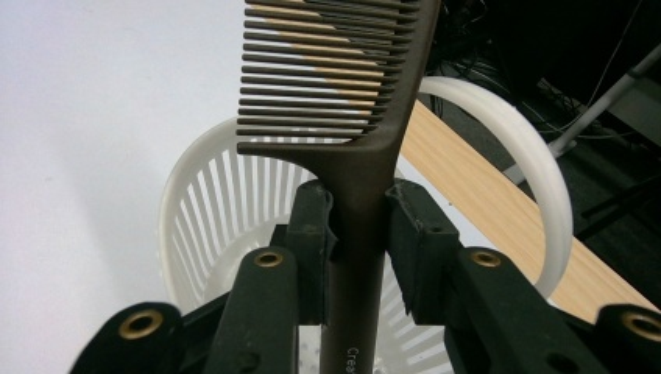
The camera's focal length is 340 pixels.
distance camera the brown comb seen at (343, 102)
Give it in cm.
7.9 cm
distance camera the spot at (58, 145)
Give it in cm.
22.4 cm
distance camera the spot at (228, 323)
Give it in cm.
5.1 cm
distance camera the spot at (572, 95)
Give it in cm.
148.0 cm
distance camera the spot at (544, 105)
Give it in cm.
159.2 cm
distance camera the spot at (565, 19)
Give it in cm.
116.0 cm
Guess how far the spot at (619, 187) is from the lens. Give it in cm.
136.7 cm
